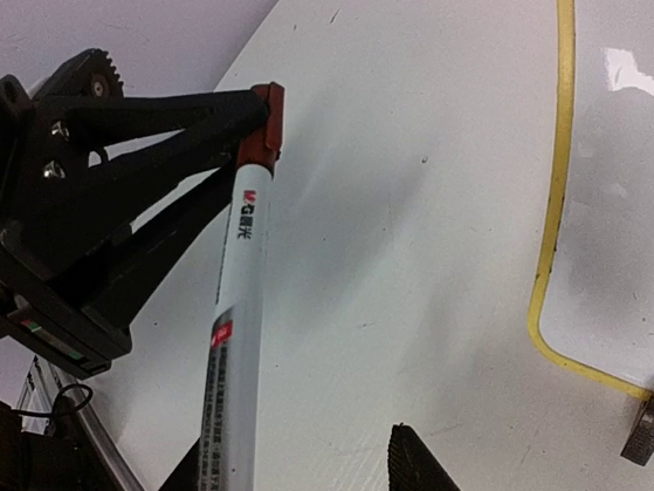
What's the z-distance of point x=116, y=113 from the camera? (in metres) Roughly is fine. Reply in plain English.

Point x=116, y=113 appears at a camera distance of 0.11m.

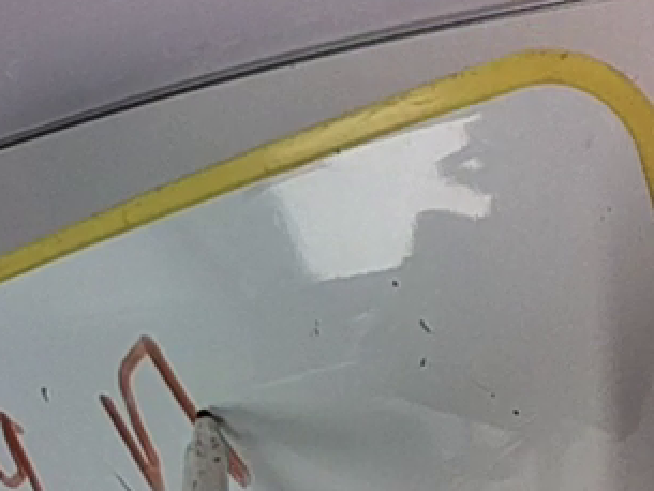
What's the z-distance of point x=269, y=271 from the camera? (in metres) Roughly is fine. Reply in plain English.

Point x=269, y=271 appears at a camera distance of 0.14m.

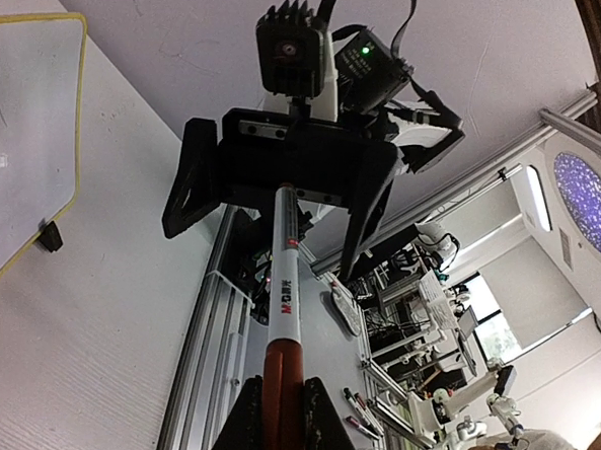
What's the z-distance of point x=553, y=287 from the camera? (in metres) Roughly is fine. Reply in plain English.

Point x=553, y=287 appears at a camera distance of 4.44m.

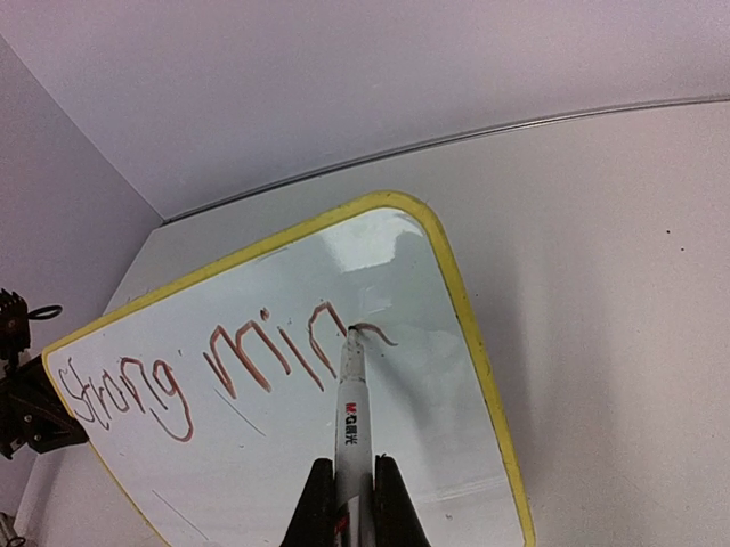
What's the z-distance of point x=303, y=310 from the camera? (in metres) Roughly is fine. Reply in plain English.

Point x=303, y=310 appears at a camera distance of 0.16m.

